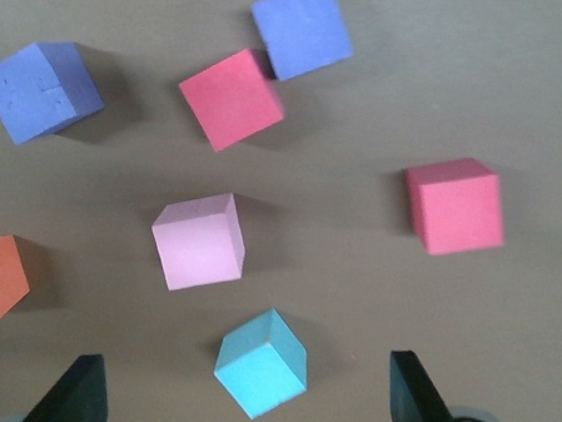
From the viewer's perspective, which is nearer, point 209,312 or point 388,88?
point 388,88

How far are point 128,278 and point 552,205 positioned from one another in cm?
40.5

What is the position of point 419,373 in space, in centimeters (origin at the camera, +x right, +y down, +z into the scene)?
(3.8, 4.4, 13.5)

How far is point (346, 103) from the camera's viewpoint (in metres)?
0.418

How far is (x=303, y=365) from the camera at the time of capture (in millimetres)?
472

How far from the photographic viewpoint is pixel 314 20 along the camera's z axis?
13.51 inches

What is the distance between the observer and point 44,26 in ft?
1.346

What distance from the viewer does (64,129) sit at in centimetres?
43.7

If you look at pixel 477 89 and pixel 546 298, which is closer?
pixel 477 89

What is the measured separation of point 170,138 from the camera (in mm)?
436

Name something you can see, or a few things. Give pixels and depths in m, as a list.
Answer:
- light-blue cube (260, 362): 0.438 m

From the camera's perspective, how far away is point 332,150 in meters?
0.431

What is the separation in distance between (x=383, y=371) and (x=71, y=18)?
444 millimetres

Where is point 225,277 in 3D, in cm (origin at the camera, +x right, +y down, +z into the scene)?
(-4.6, 5.5, 40.9)

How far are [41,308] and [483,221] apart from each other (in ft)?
1.408

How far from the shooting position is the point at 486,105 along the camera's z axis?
412 mm

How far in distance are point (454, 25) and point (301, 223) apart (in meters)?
0.217

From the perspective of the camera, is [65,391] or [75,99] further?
[75,99]
